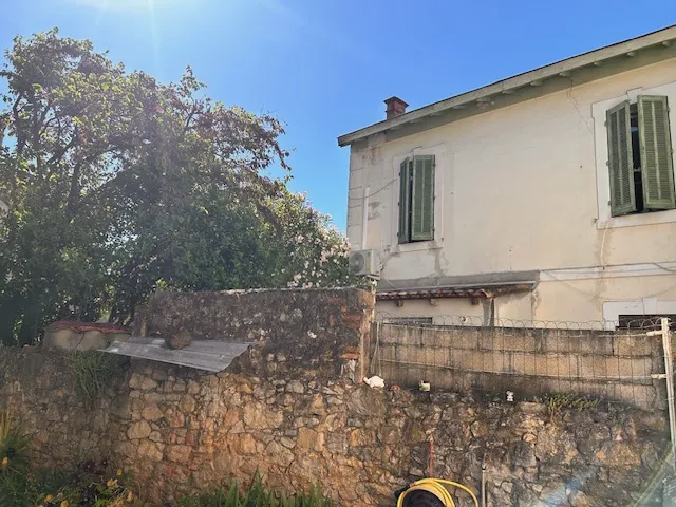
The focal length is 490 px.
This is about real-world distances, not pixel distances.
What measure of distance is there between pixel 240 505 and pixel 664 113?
7.88 m

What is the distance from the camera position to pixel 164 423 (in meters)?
5.57

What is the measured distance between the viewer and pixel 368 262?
10281 millimetres

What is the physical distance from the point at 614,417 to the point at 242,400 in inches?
136

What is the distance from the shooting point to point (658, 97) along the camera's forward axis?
7496mm

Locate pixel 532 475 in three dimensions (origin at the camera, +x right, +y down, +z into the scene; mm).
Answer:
(1521, 1735, 3863)

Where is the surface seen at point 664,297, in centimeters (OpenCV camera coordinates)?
(473, 63, 716)

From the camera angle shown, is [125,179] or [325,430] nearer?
[325,430]

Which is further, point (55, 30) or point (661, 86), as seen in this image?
point (55, 30)

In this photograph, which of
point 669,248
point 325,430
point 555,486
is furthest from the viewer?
point 669,248

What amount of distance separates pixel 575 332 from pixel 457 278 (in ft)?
17.3

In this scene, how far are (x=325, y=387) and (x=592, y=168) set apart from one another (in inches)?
233

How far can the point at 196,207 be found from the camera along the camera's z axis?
767 cm

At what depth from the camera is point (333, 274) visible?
9.62 metres

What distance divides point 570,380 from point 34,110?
933 cm

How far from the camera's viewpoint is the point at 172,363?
564 cm

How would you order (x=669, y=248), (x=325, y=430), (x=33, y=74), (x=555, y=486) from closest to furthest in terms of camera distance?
1. (x=555, y=486)
2. (x=325, y=430)
3. (x=669, y=248)
4. (x=33, y=74)

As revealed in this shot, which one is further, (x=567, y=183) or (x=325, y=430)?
(x=567, y=183)

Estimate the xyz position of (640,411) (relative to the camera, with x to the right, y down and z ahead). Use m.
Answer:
(2.26, 1.18, 3.70)

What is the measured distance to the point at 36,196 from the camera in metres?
7.41

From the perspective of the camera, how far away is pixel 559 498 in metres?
3.75

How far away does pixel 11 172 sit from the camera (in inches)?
300

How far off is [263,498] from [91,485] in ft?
7.03
